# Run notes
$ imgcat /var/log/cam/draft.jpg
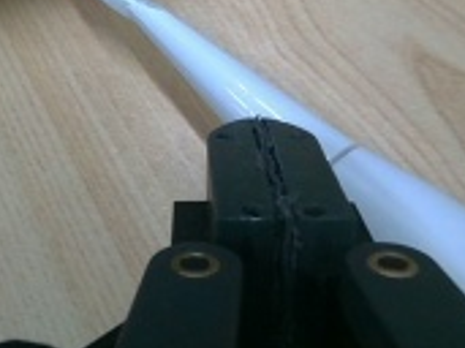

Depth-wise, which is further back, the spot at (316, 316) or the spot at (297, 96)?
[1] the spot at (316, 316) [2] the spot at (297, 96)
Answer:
2
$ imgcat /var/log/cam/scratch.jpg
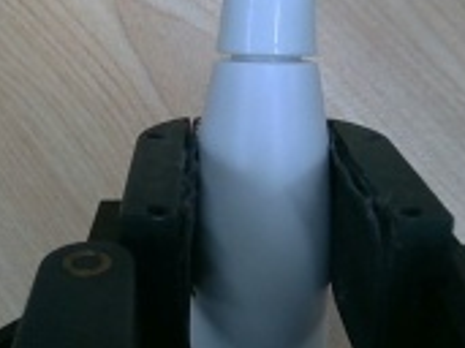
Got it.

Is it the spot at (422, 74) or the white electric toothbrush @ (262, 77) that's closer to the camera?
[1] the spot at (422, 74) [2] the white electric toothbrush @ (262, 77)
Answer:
2
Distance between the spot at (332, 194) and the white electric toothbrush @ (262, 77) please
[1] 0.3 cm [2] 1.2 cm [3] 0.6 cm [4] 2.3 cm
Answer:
4
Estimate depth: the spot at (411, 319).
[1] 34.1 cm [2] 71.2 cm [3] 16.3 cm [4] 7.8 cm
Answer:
4
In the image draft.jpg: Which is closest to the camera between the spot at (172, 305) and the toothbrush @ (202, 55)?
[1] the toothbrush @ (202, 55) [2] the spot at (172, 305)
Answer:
2
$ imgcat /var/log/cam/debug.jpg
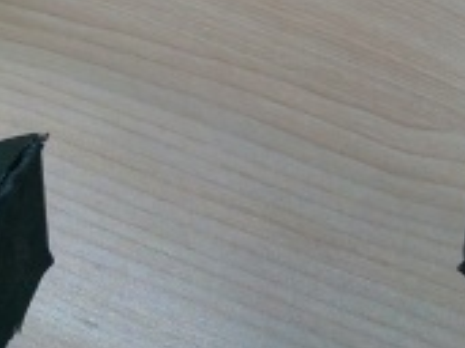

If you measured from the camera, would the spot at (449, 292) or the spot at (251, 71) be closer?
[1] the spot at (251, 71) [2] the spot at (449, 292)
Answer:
2
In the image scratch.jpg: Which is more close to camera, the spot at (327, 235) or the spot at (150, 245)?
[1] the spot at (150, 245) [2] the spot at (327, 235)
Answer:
1
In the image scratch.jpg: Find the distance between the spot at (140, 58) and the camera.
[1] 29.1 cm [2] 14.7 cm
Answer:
2
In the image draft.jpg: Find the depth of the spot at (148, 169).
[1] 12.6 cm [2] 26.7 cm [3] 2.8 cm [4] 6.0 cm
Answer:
1
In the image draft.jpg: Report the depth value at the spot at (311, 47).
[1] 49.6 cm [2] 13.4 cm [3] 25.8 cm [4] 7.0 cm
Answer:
2
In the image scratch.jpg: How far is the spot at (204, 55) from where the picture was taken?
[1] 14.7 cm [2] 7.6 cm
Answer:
1
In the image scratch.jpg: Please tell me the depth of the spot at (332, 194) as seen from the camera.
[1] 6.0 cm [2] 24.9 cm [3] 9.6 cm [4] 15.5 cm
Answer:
3
